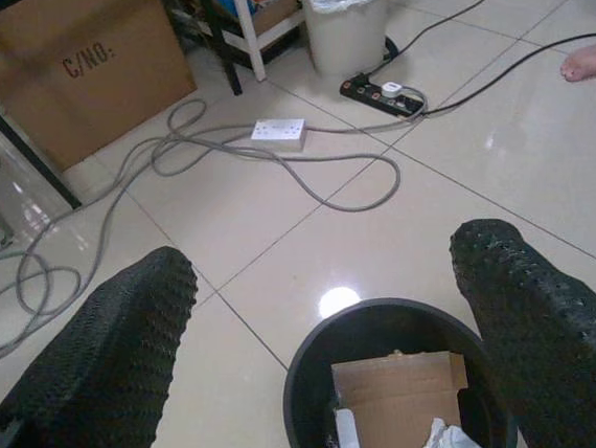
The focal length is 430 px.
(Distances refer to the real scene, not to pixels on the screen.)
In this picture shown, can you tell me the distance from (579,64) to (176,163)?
106.6 centimetres

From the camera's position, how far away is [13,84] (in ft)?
3.38

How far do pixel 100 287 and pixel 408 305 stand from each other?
0.52 meters

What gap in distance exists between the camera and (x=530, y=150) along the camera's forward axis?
979 millimetres

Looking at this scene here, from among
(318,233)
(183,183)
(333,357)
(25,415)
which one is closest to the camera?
(25,415)

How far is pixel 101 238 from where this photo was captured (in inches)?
41.40

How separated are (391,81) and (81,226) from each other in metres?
0.93

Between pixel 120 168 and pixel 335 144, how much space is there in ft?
1.99

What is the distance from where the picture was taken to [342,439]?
485 millimetres

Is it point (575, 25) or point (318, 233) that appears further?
point (575, 25)

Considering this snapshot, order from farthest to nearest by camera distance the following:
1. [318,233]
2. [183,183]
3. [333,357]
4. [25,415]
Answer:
1. [183,183]
2. [318,233]
3. [333,357]
4. [25,415]

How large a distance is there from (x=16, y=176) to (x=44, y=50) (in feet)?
1.39

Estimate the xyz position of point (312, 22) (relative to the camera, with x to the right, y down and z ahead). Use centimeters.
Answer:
(3.7, -53.7, 114.4)

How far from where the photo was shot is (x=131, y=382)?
7.2 centimetres

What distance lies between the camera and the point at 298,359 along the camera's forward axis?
1.716 ft

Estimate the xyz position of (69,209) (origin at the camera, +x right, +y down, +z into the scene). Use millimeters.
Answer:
(-613, -38, 1133)

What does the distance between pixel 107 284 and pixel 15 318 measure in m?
1.09

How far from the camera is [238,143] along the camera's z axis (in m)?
1.17

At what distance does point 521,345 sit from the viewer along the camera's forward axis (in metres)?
0.07

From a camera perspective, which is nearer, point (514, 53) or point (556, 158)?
point (556, 158)

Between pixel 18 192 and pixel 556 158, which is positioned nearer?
pixel 556 158

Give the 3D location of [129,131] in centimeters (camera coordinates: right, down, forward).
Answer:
(-51.3, -28.1, 129.1)

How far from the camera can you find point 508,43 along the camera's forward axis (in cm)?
121.5
